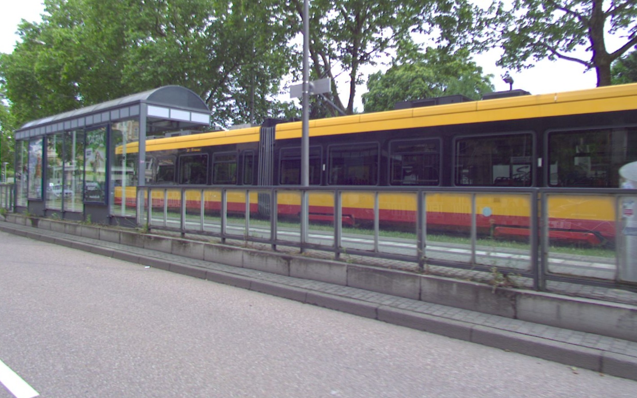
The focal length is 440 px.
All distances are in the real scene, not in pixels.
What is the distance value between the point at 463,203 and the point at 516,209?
1.18 metres

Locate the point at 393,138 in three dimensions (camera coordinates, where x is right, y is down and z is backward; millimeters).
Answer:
(1985, -1572, -11806)

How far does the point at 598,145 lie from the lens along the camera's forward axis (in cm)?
939

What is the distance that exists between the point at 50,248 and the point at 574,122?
11.2m

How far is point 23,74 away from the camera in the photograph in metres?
35.1

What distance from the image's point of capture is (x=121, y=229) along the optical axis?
935cm

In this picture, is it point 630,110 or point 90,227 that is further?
point 90,227

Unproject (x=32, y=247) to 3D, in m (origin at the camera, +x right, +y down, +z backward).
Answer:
(-6.19, 1.02, -9.54)

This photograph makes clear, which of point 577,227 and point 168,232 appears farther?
point 577,227

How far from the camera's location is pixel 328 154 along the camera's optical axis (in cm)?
1323

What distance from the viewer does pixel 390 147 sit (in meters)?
11.8

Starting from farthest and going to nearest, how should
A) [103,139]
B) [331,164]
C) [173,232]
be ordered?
[331,164] → [103,139] → [173,232]

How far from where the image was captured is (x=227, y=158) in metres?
20.1

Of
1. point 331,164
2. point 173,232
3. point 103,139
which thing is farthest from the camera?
point 331,164

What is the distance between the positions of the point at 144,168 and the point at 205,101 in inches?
90.5

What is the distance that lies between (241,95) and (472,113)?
25132mm

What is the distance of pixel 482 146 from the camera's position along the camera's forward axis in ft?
41.4

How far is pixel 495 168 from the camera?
12.7 m

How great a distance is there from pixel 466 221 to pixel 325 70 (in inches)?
240

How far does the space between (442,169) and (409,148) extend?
6.10ft

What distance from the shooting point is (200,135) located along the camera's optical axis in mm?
17417

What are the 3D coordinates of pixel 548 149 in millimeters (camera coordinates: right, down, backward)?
(4842, -1032, -9423)

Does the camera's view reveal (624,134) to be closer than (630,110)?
No
